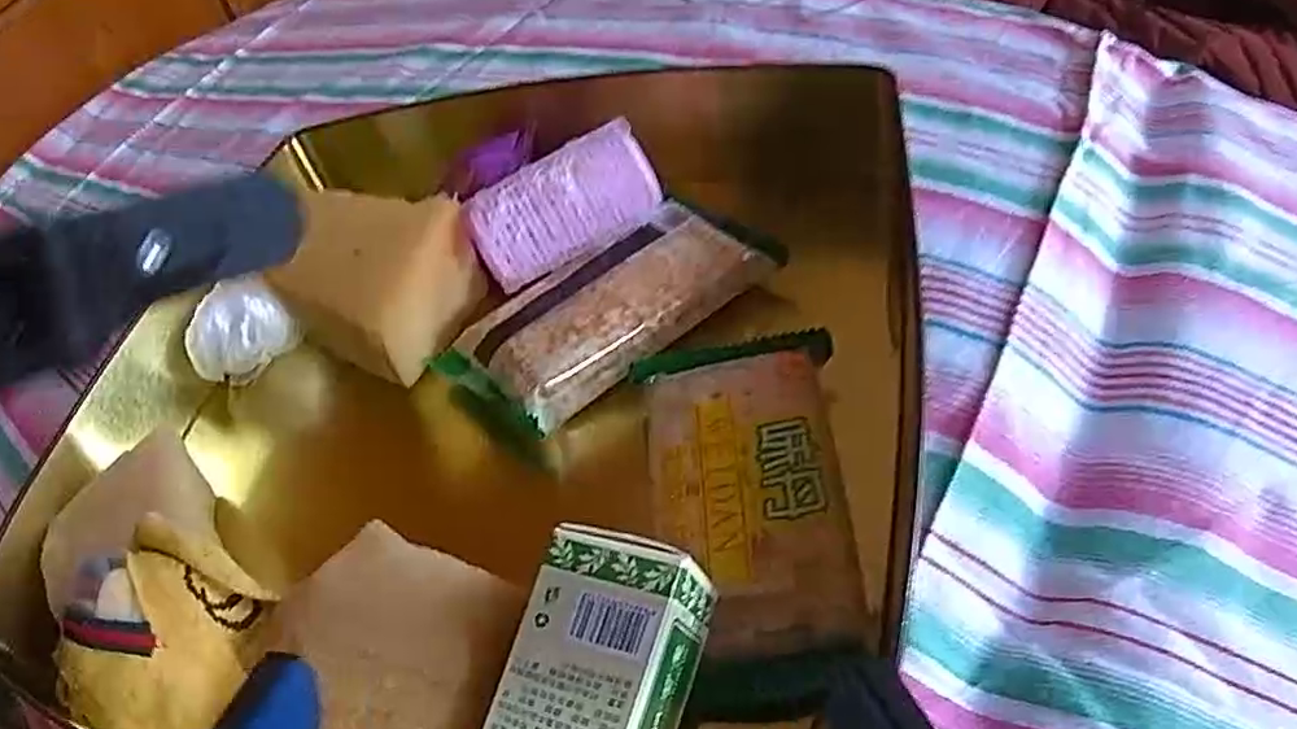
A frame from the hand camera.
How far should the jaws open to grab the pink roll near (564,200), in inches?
The pink roll near (564,200): about 1.4 in.
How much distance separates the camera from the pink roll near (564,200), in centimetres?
Maybe 25.5 cm.
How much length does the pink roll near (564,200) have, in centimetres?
6.6 cm end to end.
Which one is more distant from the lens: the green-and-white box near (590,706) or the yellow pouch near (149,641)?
The yellow pouch sits farther back.
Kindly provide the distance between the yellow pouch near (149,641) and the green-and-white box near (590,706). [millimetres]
Approximately 121 mm.
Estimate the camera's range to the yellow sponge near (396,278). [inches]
That's 9.9 in.
